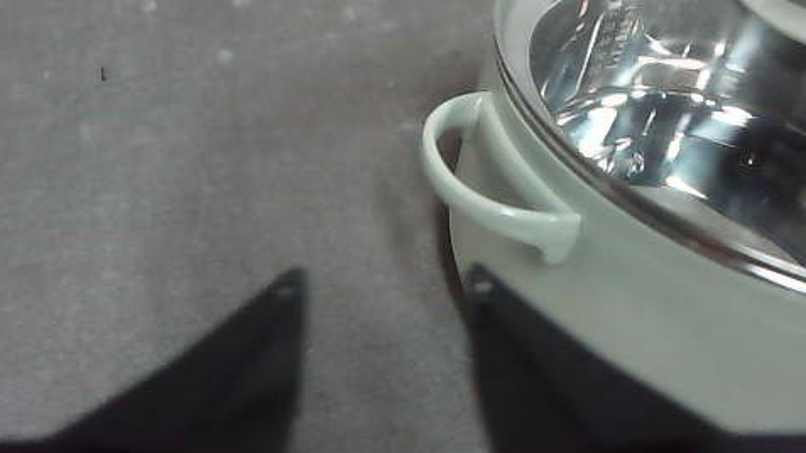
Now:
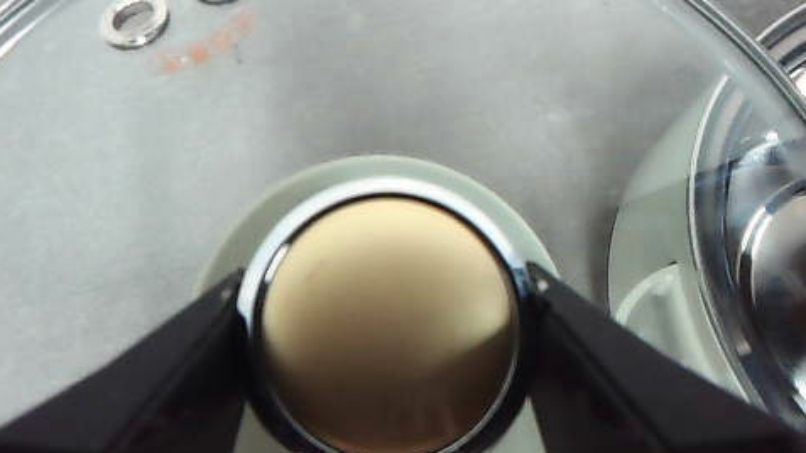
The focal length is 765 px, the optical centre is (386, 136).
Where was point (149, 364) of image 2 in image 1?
on the gripper
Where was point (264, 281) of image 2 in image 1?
moved
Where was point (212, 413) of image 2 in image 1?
on the gripper
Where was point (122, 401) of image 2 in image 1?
on the gripper
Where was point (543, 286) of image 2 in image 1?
on the gripper
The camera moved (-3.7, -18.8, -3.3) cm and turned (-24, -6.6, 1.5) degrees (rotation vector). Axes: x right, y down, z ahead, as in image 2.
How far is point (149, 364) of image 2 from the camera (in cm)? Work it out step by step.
In image 1: it moves with the camera, so can't triangulate
Estimated depth ~ 9.5 cm
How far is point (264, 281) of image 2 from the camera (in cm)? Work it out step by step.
In image 1: it moved, so can't triangulate
Estimated depth ~ 11.2 cm
